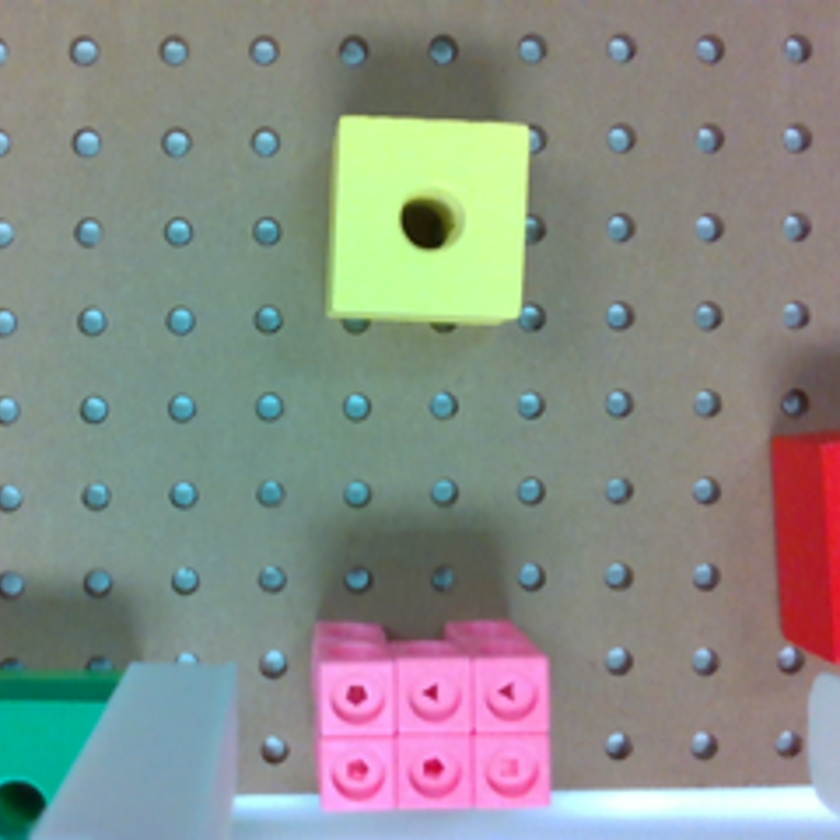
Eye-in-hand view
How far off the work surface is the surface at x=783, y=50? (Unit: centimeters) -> 0.0
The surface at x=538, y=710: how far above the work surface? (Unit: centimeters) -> 4.0
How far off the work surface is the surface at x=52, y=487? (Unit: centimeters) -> 0.0
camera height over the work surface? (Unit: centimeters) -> 31.0
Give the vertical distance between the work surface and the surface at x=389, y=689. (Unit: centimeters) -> 4.0
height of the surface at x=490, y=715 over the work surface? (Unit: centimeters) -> 4.0
